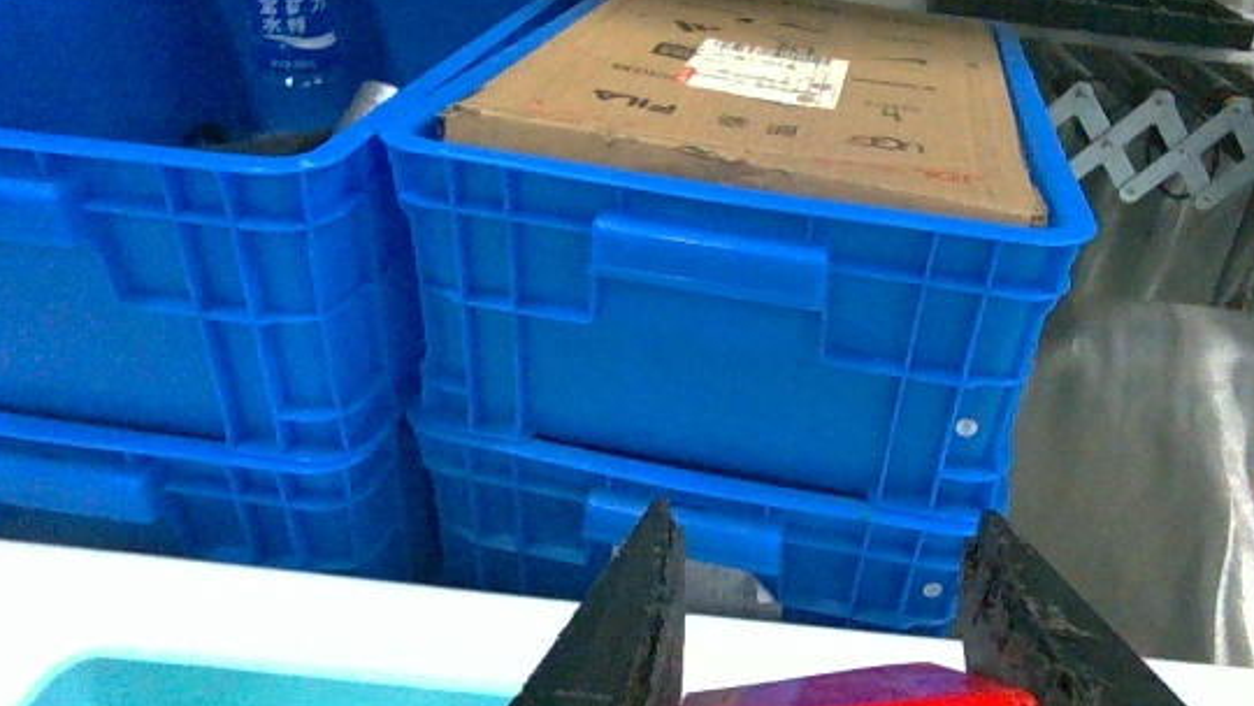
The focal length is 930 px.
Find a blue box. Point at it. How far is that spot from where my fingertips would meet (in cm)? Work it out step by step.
Where the fingertips would meet: pixel (817, 534), depth ≈ 10.1 cm
Blue box: pixel (781, 337), depth ≈ 42.9 cm
Forward = object depth - fingertip depth = 42.9 - 10.1 = 32.8 cm
Right of the fingertips ≈ 1.3 cm
Down from the fingertips ≈ -1.7 cm
Distance = sqrt(forward^2 + right^2 + down^2) = sqrt(32.8^2 + 1.3^2 + (-1.7)^2) = 32.9 cm
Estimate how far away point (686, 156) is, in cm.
43.1
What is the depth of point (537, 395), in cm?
46.8
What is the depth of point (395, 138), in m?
0.414
